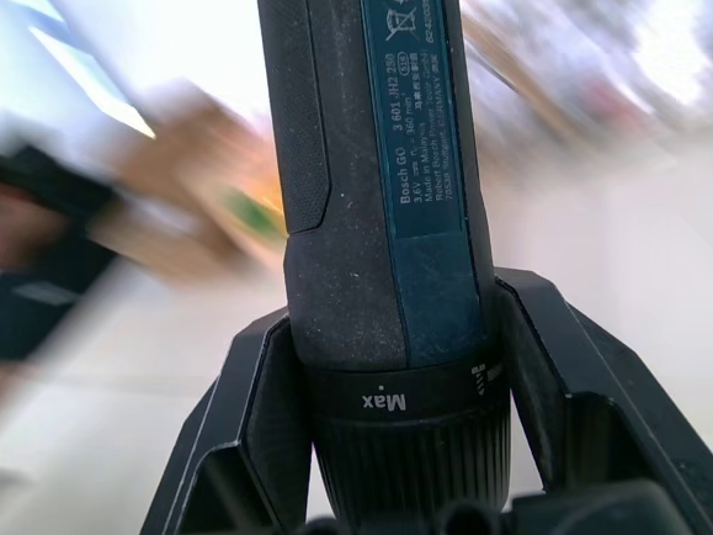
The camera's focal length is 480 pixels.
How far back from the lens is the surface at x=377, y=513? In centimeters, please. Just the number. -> 7.8
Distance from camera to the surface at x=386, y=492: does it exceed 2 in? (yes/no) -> Yes
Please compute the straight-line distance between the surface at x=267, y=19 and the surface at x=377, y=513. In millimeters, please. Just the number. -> 81
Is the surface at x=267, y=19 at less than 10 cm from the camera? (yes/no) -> Yes
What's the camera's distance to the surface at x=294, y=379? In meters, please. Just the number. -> 0.080
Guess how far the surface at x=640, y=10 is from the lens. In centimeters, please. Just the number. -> 33.1
